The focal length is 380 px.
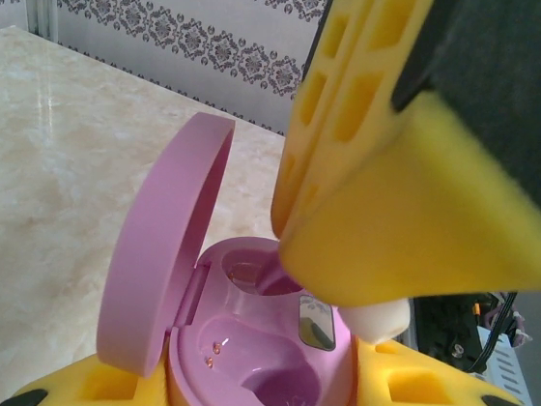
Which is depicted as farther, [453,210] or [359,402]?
[359,402]

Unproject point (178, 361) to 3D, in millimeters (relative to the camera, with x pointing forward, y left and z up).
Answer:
(68, 17, -29)

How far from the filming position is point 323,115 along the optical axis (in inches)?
2.65

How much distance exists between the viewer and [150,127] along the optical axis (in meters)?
0.552

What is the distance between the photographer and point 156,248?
0.191 ft

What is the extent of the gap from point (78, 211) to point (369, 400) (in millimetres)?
386

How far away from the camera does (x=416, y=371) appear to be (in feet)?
0.227

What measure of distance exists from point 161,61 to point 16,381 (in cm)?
61.5

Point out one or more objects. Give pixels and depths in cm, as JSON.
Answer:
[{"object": "small pale earbud", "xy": [380, 319], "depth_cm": 6.5}, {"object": "purple charging case", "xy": [247, 365], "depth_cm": 7.6}]

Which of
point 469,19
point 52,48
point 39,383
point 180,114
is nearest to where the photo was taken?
point 469,19

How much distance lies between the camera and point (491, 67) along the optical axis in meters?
0.037

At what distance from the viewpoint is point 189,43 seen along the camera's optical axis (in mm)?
693

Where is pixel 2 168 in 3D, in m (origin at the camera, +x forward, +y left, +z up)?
(0.395, 0.286, 0.037)

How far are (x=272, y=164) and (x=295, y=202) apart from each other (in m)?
0.509

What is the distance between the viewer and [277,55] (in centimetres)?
66.7

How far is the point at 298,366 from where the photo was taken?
76 millimetres

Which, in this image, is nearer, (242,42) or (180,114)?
(180,114)

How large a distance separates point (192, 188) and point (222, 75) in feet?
2.265
